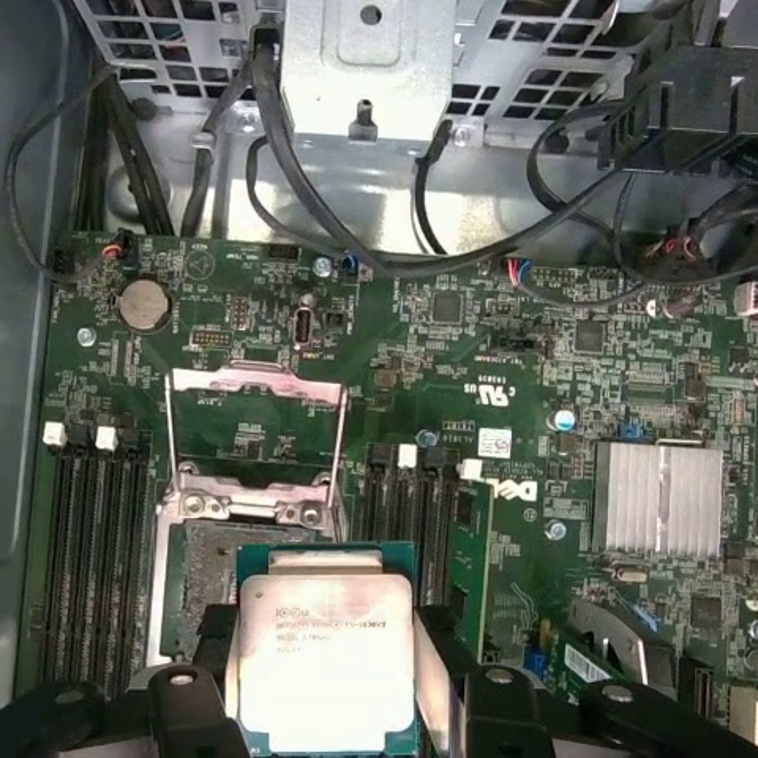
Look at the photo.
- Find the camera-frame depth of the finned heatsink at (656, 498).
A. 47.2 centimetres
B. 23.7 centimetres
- B. 23.7 centimetres
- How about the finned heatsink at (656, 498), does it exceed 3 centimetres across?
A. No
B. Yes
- B. Yes
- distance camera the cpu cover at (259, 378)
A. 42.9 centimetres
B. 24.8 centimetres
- B. 24.8 centimetres
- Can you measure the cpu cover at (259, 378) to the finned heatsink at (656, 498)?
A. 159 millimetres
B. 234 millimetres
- A. 159 millimetres
